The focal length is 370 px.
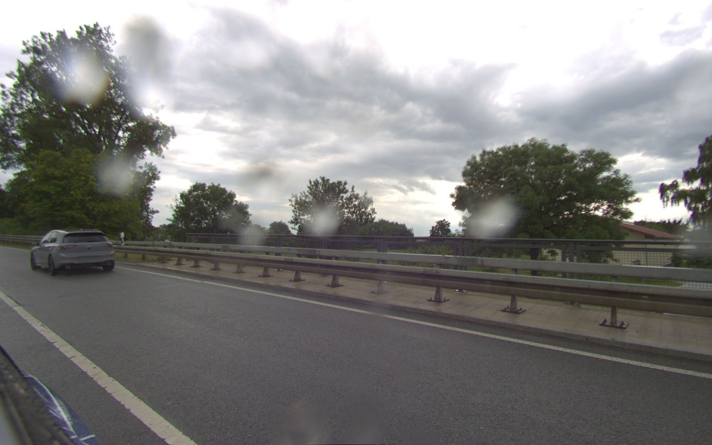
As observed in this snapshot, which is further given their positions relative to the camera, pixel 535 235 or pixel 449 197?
pixel 449 197

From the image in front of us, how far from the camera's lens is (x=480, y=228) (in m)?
26.4

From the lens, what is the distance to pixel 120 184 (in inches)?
1324

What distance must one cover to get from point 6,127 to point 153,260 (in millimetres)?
47878

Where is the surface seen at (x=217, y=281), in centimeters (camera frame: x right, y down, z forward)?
(-371, 163, 1032)

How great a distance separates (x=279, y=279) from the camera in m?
10.2

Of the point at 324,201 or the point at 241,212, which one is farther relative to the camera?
the point at 241,212

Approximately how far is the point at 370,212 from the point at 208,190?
82.8 feet

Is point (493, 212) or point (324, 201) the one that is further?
point (324, 201)

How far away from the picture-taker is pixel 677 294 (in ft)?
14.6

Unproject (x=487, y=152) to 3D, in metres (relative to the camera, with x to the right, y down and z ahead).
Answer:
(11.01, -5.35, 29.78)

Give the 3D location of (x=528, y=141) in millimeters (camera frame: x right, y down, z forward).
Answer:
(12725, -5514, 26421)

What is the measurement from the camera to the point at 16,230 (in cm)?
4060

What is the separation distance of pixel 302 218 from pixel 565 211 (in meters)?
23.4

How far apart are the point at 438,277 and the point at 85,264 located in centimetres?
1015

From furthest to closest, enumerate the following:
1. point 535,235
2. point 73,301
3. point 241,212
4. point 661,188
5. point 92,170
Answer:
point 241,212, point 661,188, point 92,170, point 535,235, point 73,301

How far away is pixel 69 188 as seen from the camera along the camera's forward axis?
3364 cm

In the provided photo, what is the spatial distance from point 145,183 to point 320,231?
30.1m

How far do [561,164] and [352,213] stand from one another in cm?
2134

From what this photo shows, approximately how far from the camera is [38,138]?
48.6 metres

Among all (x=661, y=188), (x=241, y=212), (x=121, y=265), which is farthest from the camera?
(x=241, y=212)

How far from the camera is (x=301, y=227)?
3959cm

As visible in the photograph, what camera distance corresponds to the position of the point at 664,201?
39.8m
